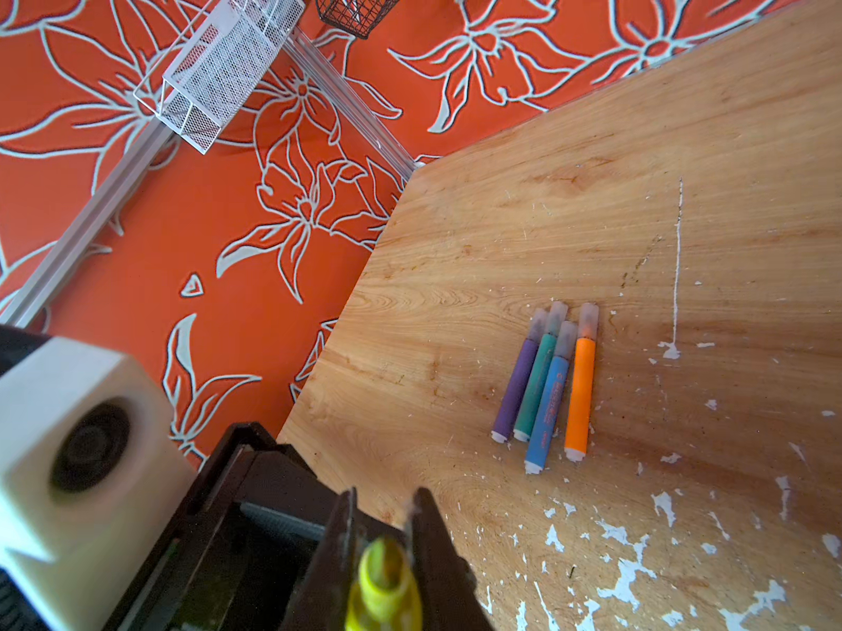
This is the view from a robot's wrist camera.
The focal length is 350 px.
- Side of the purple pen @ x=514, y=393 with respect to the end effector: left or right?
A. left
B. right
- B
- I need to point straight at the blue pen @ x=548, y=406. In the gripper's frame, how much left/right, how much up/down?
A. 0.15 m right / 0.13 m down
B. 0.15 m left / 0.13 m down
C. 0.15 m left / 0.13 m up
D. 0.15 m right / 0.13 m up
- A
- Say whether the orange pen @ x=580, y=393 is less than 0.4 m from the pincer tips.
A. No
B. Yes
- B
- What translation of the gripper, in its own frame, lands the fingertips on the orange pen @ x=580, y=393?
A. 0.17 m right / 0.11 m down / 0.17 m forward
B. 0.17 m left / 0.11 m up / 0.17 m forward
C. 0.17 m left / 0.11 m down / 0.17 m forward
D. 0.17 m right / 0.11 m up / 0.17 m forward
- A
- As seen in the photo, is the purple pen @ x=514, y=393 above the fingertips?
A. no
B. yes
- B
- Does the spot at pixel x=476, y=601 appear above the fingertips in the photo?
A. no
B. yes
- A
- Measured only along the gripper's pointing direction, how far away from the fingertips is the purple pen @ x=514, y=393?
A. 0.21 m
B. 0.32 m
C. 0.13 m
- A
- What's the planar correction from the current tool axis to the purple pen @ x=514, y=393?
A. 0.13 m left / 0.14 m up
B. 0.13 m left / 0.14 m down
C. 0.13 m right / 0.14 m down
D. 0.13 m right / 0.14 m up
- C
